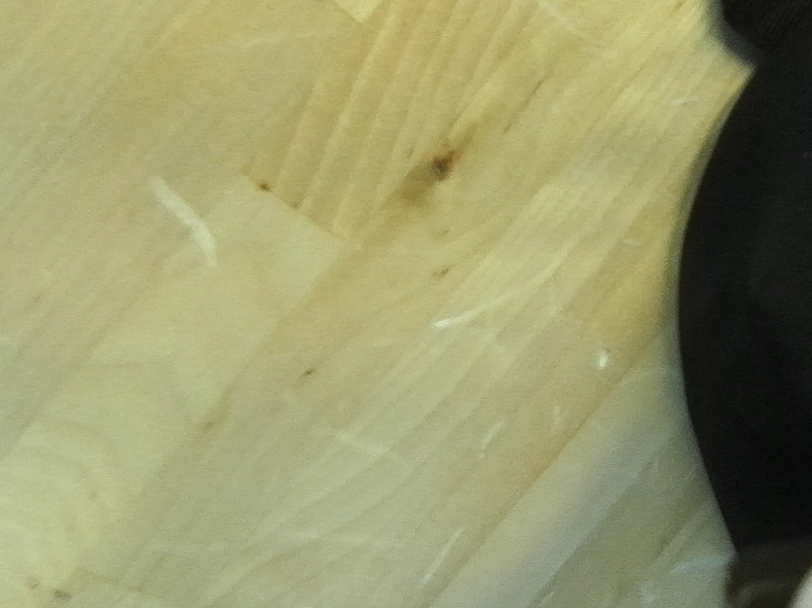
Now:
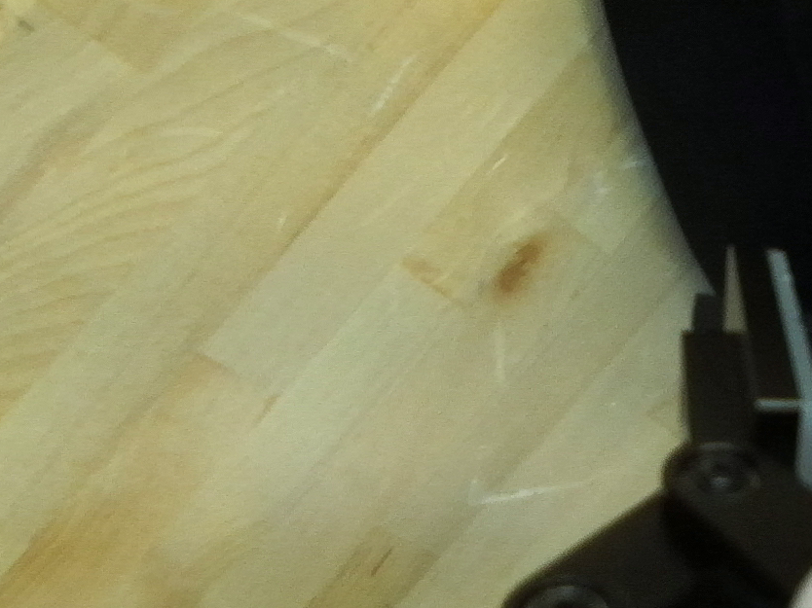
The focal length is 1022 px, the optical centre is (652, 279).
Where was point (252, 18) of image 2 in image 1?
[298, 535]
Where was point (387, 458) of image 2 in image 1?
out of view
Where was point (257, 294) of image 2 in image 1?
out of view
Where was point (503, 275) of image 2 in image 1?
out of view
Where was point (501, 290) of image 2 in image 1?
out of view
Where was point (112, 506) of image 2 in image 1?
out of view
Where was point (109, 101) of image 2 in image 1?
out of view
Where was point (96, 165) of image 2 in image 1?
out of view
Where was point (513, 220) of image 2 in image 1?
out of view
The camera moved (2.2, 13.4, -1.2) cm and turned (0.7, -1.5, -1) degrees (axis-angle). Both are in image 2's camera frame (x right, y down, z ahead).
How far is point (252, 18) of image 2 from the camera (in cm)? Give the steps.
Same point in image 1: (298, 535)
Lens distortion: small
Corrected for the turn = (298, 535) rotated by (-0.7, 1.5, 1) degrees = (322, 540)
Shift in y = 540 - 18 = 522 px
Pixels from centre = 540 - 279 = 261 px
Depth = (focal length · move down - pixels from centre · move ahead) / shift = (1022 · 13.4 - 261 · (-1.2)) / 522 = (13694.8 - (-313.2)) / 522 = 14008 / 522 = 26.8 cm
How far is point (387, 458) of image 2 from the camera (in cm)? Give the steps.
Same point in image 1: out of view, so can't triangulate
Depth ≈ 33.6 cm
